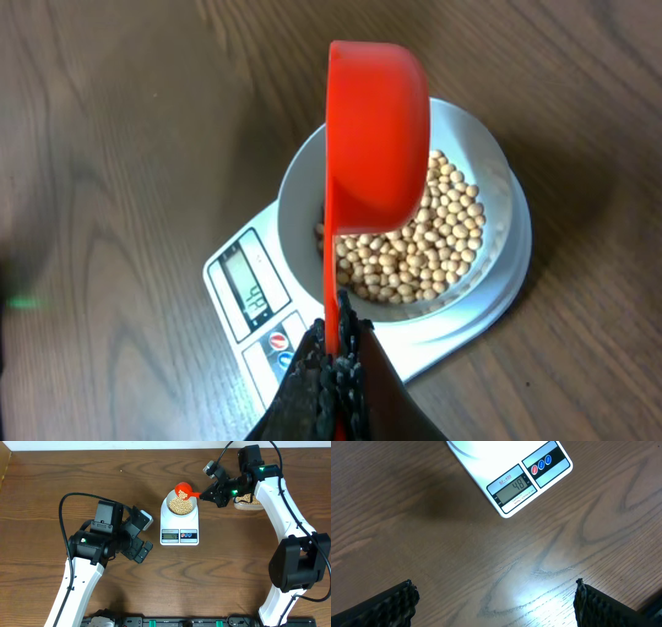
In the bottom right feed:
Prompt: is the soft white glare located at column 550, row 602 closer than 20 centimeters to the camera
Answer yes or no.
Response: no

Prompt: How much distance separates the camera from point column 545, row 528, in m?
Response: 0.291 meters

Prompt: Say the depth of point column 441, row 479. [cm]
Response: 28.8 centimeters

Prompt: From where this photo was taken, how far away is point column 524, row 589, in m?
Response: 0.285 meters

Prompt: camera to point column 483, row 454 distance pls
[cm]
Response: 26.0 centimeters

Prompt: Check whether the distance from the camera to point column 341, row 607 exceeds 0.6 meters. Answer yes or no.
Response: no

